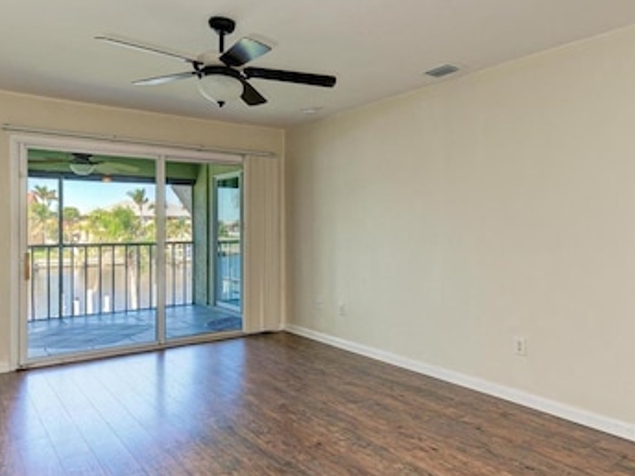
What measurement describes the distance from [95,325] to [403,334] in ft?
12.3

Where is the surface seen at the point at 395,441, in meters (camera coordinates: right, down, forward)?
(0.50, 1.25, 3.10)

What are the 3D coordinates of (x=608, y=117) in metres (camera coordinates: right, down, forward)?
(1.89, -0.78, 3.06)

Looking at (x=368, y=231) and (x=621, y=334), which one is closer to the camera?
(x=621, y=334)

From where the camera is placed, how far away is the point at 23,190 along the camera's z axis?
4949 mm

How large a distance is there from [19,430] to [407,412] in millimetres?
2546

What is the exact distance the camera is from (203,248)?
6.29 meters

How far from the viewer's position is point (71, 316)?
6.33 meters

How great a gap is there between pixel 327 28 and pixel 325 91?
4.83ft

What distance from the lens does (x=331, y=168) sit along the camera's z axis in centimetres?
568

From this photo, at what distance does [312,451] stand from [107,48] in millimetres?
2949

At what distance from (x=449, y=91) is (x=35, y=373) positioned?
4.43 meters

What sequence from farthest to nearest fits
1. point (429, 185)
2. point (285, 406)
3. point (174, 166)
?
point (174, 166), point (429, 185), point (285, 406)

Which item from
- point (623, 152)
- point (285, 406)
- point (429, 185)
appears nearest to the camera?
point (623, 152)

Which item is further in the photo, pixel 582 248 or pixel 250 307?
pixel 250 307

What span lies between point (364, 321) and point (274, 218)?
1879mm

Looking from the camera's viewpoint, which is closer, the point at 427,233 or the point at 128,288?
the point at 427,233

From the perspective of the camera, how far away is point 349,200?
5438mm

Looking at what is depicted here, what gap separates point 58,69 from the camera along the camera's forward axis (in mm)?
4087

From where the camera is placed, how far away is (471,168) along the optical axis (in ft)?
13.2

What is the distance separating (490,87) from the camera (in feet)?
12.6

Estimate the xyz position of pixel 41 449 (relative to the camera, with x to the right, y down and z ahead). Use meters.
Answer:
(-1.60, 1.24, 3.19)

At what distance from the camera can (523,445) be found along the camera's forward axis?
295cm
